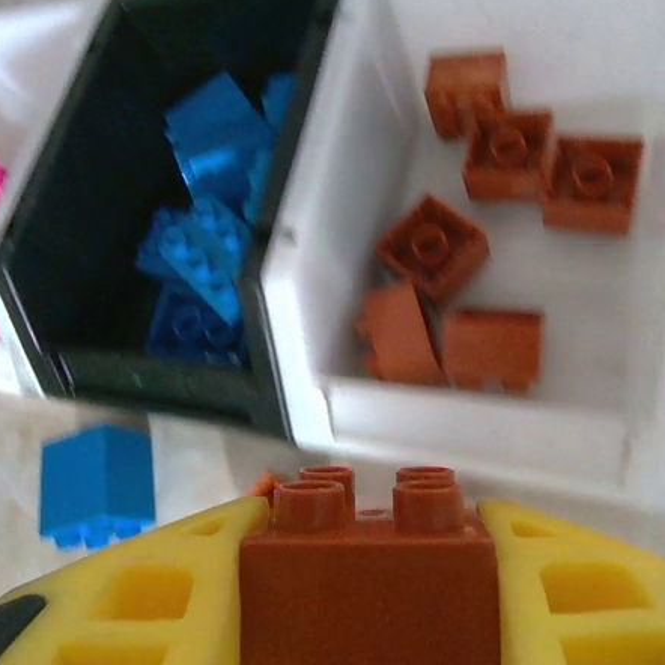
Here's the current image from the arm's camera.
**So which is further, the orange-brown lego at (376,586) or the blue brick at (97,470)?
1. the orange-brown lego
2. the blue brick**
2

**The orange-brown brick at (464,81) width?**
3.2 cm

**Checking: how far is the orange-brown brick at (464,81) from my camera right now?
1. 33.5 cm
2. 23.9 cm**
2

